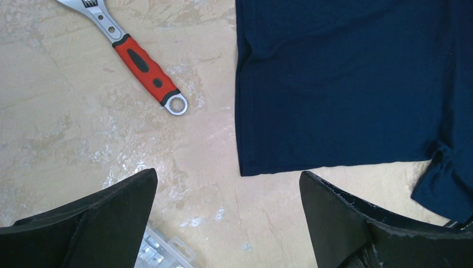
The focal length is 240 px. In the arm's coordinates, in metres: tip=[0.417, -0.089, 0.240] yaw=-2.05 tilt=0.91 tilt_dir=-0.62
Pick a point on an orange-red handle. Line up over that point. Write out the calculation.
Orange-red handle: pixel (157, 82)
Going straight down, the gripper lands at: (207, 159)
Error right in the picture ≈ -0.074 m
Error up in the picture ≈ 0.109 m
Picture right, in the arm's axes = (cos(yaw), sin(yaw)) = (cos(-2.05), sin(-2.05)) = (-0.461, -0.887)
Picture up, in the arm's axes = (-sin(yaw), cos(yaw)) = (0.887, -0.461)
Move = error right × picture right + error up × picture up = -0.074 × (-0.461, -0.887) + 0.109 × (0.887, -0.461) = (0.131, 0.015) m
New position = tip + move = (0.417, -0.089) + (0.131, 0.015) = (0.548, -0.074) m
Distance to move = √(0.131² + 0.015²) = 0.132 m
Lined up already (within 0.02 m)? 0.132 ≥ 0.02, so no
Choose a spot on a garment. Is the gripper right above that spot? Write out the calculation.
Garment: pixel (355, 67)
Going straight down, the gripper lands at: (207, 159)
Error right in the picture ≈ 0.253 m
Error up in the picture ≈ 0.159 m
Picture right, in the arm's axes = (cos(yaw), sin(yaw)) = (cos(-2.05), sin(-2.05)) = (-0.461, -0.887)
Picture up, in the arm's axes = (-sin(yaw), cos(yaw)) = (0.887, -0.461)
Move = error right × picture right + error up × picture up = 0.253 × (-0.461, -0.887) + 0.159 × (0.887, -0.461) = (0.024, -0.298) m
New position = tip + move = (0.417, -0.089) + (0.024, -0.298) = (0.441, -0.387) m
Distance to move = √(0.024² + (-0.298)²) = 0.299 m
Lined up (within 0.02 m)? 0.299 ≥ 0.02, so no
